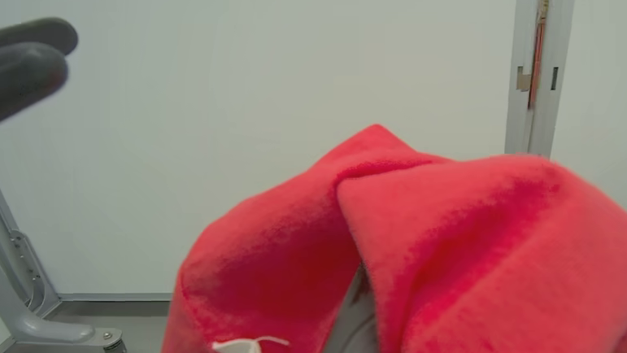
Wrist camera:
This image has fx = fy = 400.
point (302, 137) distance to camera (m) = 0.71
nearest pick (point (25, 233), point (265, 125)) = point (265, 125)
point (289, 7) z-depth (m) = 0.64
lens-to-point (337, 1) distance (m) = 0.62
point (250, 51) camera distance (m) = 0.67
point (472, 55) distance to camera (m) = 0.60
